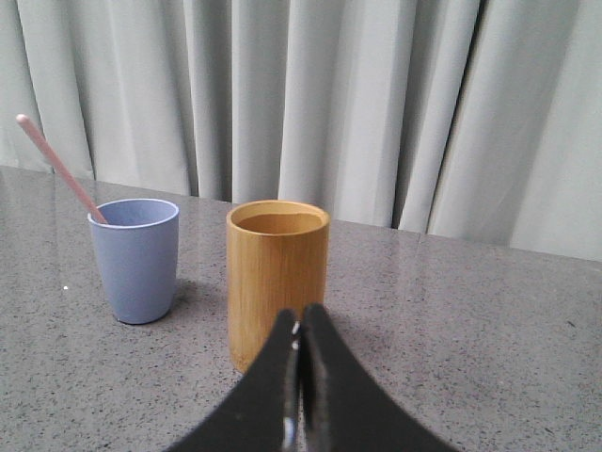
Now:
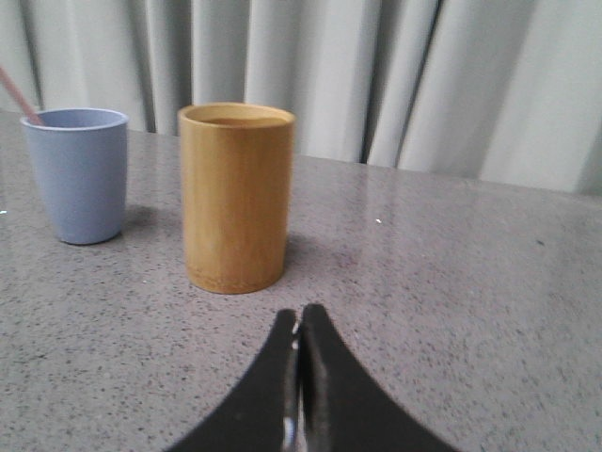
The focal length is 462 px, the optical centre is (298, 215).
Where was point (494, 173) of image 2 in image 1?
[524, 240]
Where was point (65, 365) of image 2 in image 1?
out of view
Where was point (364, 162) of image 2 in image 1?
[395, 227]
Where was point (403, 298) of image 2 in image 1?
[434, 388]
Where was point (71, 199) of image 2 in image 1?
[129, 285]
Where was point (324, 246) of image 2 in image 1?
[357, 326]
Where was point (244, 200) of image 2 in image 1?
[285, 298]
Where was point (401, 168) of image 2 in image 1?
[431, 233]
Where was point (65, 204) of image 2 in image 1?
[123, 290]
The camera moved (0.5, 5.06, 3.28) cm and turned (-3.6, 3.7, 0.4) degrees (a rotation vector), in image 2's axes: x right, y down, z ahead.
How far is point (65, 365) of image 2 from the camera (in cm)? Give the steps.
Match in image 1: out of view, so can't triangulate
Depth ≈ 27.0 cm
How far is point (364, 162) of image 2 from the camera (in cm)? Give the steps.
Match in image 1: (395, 227)
Lens distortion: small
With the camera's turn undone = (395, 227) rotated by (3.6, -3.7, -0.4) degrees = (364, 197)
Parallax in y = 197 - 162 = 35 px
Pixels from centre = 197 - 215 = -18 px
Depth = (focal length × move down - pixels from centre × move ahead) / parallax = (462 × 5.06 - (-18) × 3.28) / 35 = (2337.72 - (-59.04)) / 35 = 2396.76 / 35 = 68.5 cm
